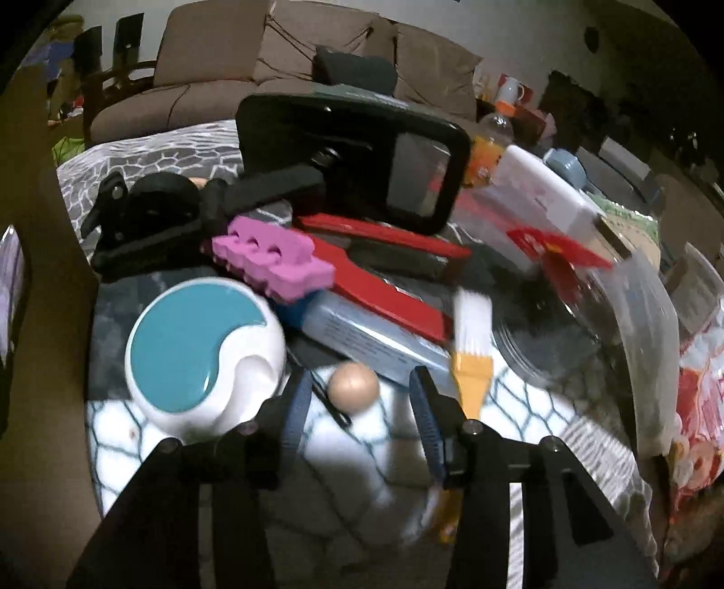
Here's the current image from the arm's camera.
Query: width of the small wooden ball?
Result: 2.3 centimetres
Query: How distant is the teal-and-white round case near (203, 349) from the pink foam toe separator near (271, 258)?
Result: 5.0 centimetres
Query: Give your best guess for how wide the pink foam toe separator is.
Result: 3.4 centimetres
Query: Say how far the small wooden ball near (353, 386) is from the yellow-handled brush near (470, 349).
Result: 5.9 centimetres
